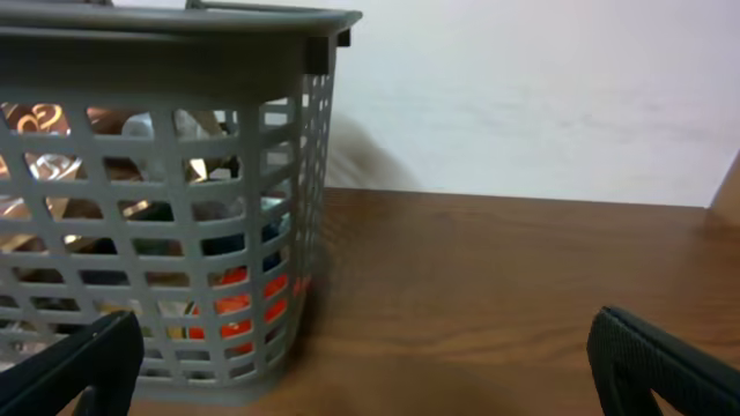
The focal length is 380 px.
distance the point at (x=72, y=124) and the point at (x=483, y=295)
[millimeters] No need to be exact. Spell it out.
three hundred ninety-three millimetres
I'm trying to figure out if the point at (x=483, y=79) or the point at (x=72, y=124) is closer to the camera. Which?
the point at (x=72, y=124)
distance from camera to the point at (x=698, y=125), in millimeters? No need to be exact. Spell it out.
five hundred sixty-three millimetres
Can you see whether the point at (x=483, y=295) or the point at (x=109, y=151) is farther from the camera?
the point at (x=483, y=295)
